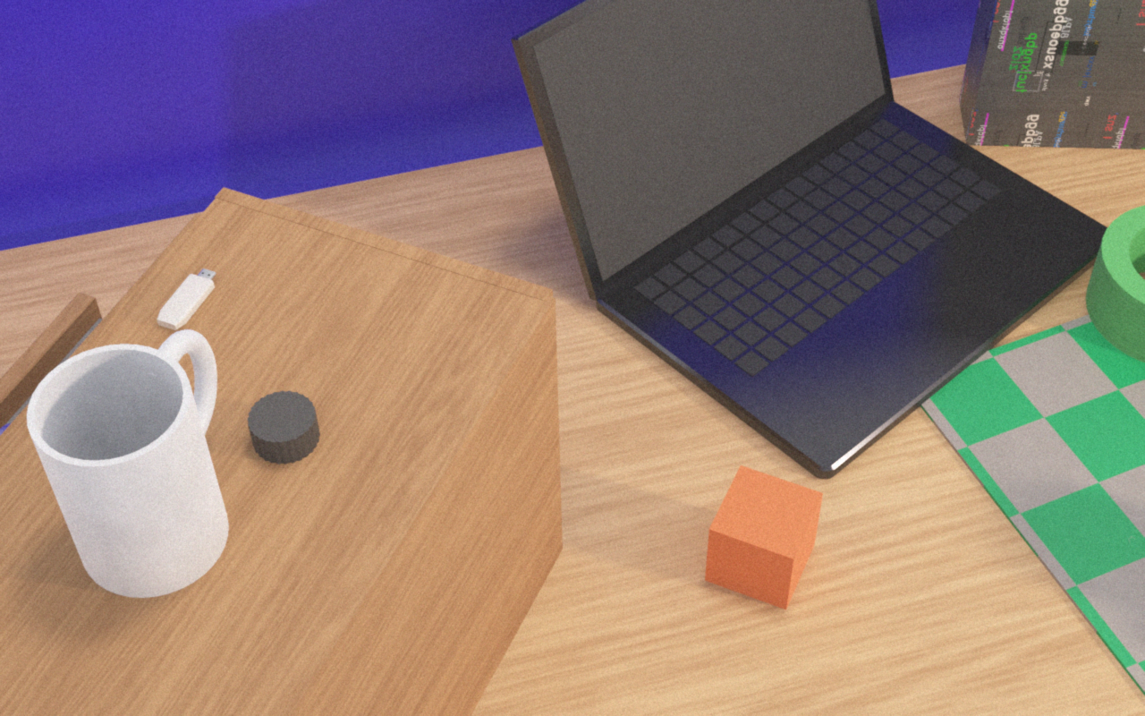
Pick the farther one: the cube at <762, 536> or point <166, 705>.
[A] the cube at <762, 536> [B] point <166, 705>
[A]
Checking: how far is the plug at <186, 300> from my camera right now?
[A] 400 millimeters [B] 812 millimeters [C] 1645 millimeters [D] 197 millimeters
[B]
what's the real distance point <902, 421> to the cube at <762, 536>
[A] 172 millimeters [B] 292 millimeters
[A]
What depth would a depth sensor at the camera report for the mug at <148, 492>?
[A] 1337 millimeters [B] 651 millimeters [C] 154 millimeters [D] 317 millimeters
[B]
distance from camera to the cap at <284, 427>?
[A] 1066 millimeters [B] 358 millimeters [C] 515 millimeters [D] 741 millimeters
[D]
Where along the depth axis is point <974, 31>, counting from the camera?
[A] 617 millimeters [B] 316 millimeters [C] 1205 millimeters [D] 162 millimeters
[C]
